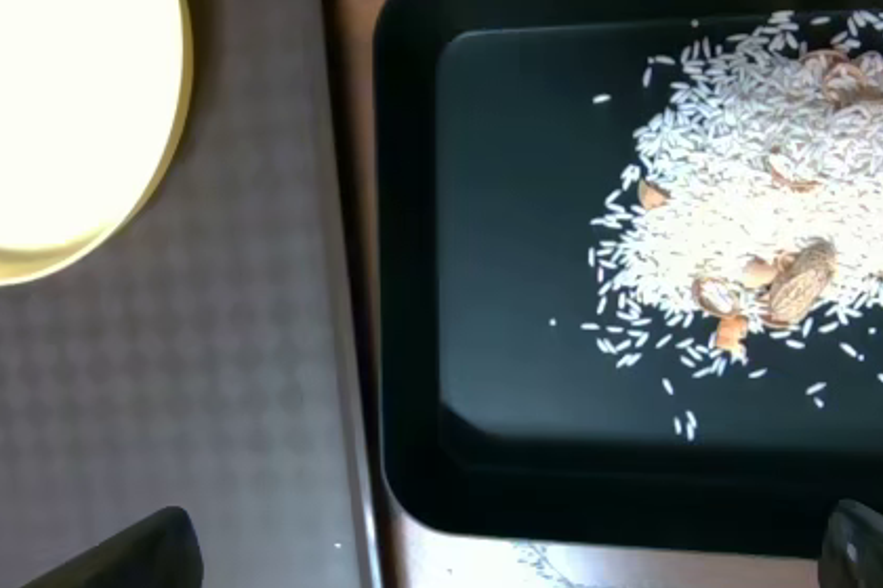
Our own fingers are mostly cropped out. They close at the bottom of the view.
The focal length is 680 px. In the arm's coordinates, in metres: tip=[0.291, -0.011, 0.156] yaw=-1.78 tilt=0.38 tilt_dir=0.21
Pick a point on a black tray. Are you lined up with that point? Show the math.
Black tray: at (532, 448)
Going straight down, the gripper lands at: (570, 374)
Gap right in the picture ~ -0.014 m
Gap up in the picture ~ -0.030 m
Picture right, in the arm's axes = (cos(yaw), sin(yaw)) = (cos(-1.78), sin(-1.78)) = (-0.208, -0.978)
Picture up, in the arm's axes = (-sin(yaw), cos(yaw)) = (0.978, -0.208)
Move = gap right * picture right + gap up * picture up = -0.014 * (-0.208, -0.978) + (-0.030) * (0.978, -0.208) = (-0.026, 0.020) m
New position = tip + move = (0.291, -0.011) + (-0.026, 0.020) = (0.265, 0.009) m
Length of the move = sqrt((-0.026)**2 + 0.020**2) = 0.033 m
Lined up (within 0.02 m)? 0.033 >= 0.02, so no
